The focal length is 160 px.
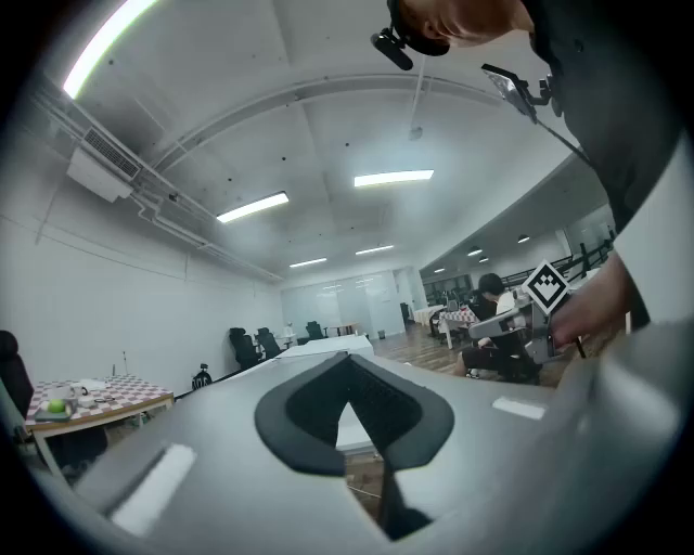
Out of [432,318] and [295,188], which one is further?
[432,318]

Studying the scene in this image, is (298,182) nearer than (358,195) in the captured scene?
Yes

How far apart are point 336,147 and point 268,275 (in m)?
4.59

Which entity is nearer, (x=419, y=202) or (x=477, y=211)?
(x=477, y=211)

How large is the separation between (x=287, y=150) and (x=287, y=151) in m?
0.02

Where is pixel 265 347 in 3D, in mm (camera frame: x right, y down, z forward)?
(-1946, 1739, 3497)

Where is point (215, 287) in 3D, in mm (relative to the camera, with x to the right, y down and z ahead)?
(-3172, 311, 3335)

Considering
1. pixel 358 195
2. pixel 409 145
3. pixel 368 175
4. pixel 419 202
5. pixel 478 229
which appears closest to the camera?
pixel 368 175

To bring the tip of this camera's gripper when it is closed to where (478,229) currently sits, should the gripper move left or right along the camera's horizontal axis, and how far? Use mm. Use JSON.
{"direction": "right", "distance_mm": 2779}

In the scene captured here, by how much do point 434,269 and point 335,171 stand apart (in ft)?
17.39

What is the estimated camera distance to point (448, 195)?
376.3cm

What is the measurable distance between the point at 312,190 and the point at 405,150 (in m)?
2.06

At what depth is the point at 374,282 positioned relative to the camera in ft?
20.72

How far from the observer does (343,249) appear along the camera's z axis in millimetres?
6634

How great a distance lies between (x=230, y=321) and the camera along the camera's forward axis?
3622 millimetres

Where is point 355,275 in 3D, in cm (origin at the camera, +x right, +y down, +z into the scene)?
(34.0, 3.4, 643.2)

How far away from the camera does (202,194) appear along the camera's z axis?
246.3 cm

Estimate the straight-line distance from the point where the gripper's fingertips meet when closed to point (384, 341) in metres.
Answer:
5.56

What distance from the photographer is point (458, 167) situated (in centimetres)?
280.3

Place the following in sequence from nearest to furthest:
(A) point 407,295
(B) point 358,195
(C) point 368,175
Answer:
(C) point 368,175
(B) point 358,195
(A) point 407,295

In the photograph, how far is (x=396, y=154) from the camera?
266.8 cm

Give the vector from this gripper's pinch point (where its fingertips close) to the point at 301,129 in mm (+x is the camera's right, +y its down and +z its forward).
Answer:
(-674, -2239, 1818)

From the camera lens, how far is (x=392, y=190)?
377.8cm

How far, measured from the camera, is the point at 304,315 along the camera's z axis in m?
6.29

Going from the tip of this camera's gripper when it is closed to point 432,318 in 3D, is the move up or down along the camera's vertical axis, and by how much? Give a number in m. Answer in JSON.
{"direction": "down", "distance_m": 1.163}

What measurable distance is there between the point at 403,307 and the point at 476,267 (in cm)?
387.5

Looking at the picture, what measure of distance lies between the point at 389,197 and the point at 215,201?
13.857 feet
